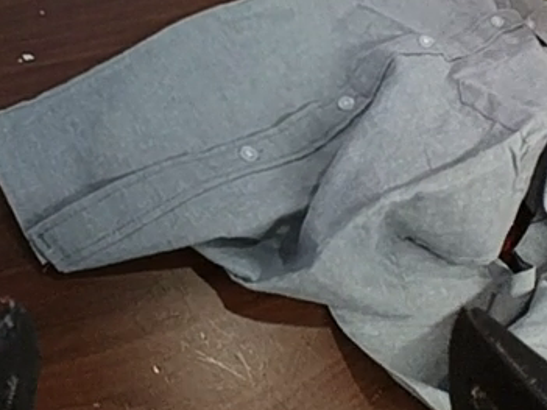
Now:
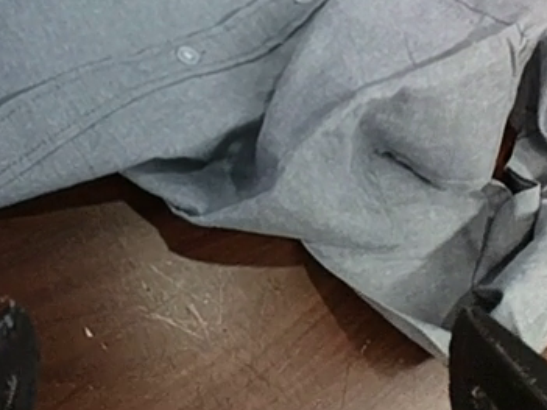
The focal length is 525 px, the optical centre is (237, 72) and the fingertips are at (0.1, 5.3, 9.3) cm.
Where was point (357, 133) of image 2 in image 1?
[382, 225]
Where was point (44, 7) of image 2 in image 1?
[132, 107]
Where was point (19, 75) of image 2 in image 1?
[112, 164]
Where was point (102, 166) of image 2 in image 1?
[178, 241]
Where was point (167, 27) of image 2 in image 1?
[232, 127]
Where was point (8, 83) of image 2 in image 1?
[103, 170]
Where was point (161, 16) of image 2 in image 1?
[227, 118]
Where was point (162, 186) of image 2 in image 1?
[224, 257]
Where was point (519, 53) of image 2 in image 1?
[521, 157]
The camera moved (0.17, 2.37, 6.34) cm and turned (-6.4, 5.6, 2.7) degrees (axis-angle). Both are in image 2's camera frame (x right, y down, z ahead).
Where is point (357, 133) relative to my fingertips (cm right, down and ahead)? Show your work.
Same point in image 1: (382, 225)
Lens distortion: too large to triangulate
Estimated depth: about 22.6 cm
Right of the camera: about 5.3 cm
Down from the camera: about 2.7 cm
From the fingertips = (right, down, depth) - fingertips = (5.3, 2.7, 22.6) - (0.1, 5.3, 9.3) = (5.2, -2.6, 13.3) cm
Is that point where the fingertips would close? no
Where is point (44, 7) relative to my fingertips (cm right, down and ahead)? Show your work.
Same point in image 1: (132, 107)
Lens distortion: too large to triangulate
Estimated depth: about 26.5 cm
Right of the camera: about -10.3 cm
Down from the camera: about -3.5 cm
From the fingertips = (right, down, depth) - fingertips = (-10.3, -3.5, 26.5) - (0.1, 5.3, 9.3) = (-10.4, -8.8, 17.2) cm
Is that point where the fingertips would close? no
